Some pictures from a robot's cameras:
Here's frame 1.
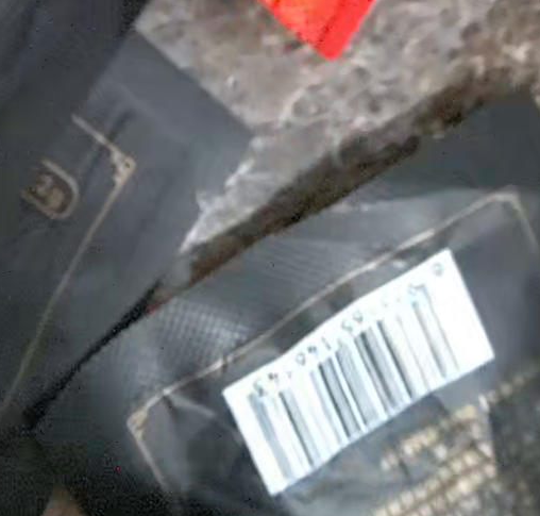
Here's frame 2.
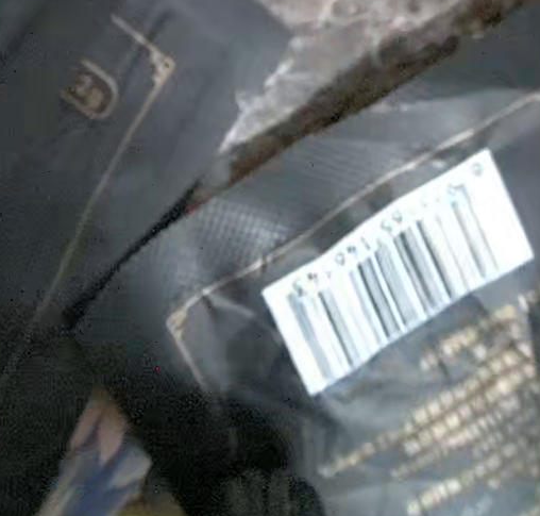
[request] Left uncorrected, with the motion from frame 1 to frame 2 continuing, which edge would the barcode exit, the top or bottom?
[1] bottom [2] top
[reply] [2] top
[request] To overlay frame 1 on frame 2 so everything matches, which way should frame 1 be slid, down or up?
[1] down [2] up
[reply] [2] up
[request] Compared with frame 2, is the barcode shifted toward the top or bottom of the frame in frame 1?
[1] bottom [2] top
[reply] [1] bottom
